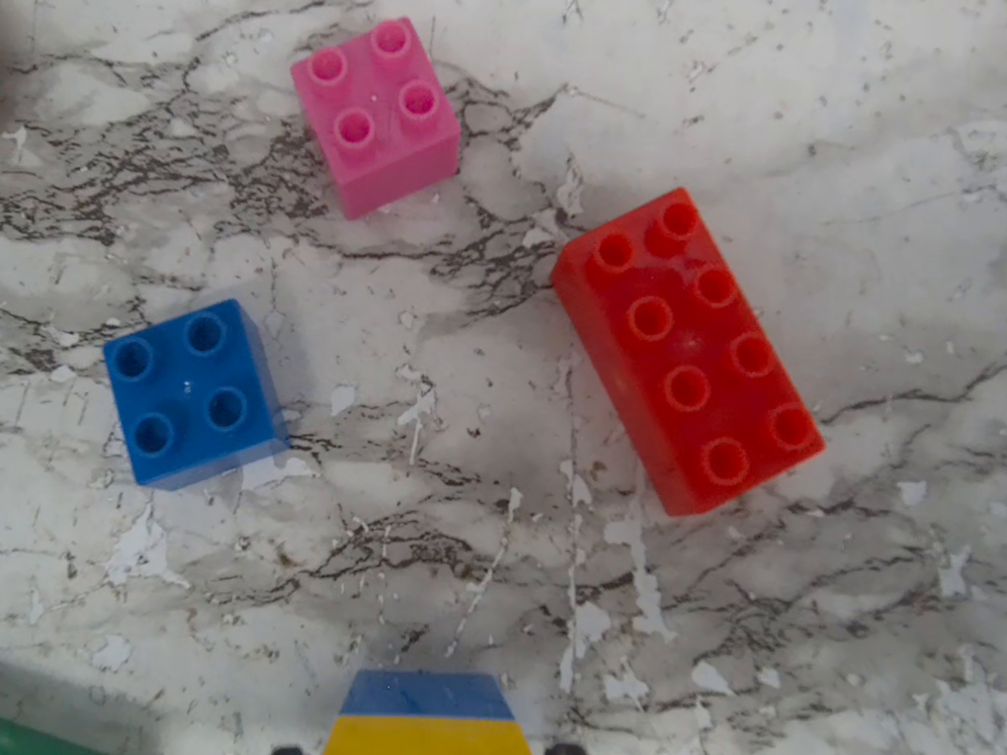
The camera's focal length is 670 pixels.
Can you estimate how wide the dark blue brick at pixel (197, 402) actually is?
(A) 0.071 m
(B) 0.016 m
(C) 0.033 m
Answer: (C)
